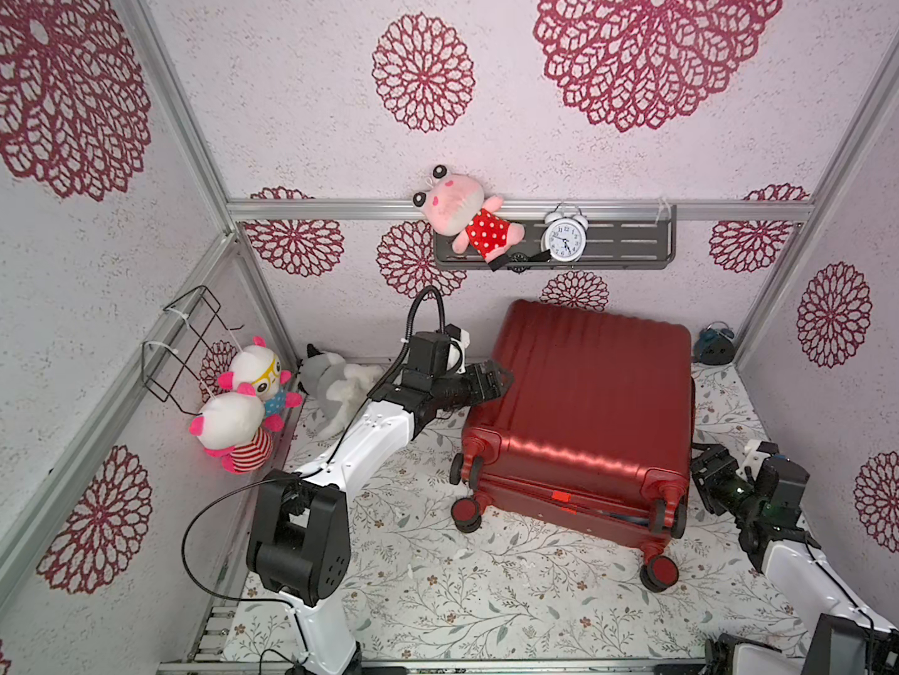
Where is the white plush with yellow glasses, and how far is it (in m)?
(255, 370), 0.952 m
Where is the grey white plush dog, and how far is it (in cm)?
(325, 377), 107.6 cm
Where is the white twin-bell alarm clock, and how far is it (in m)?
(566, 229), 0.921 m
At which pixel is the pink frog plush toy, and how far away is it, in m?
(462, 210), 0.849 m
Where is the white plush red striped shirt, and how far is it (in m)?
(228, 425), 0.867 m
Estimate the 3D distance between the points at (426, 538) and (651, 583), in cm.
43.0
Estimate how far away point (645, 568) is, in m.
0.85
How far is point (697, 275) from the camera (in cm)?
109.8
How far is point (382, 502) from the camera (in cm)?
98.1
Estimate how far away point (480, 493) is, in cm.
92.9
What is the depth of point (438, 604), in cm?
84.9
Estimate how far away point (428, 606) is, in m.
0.85
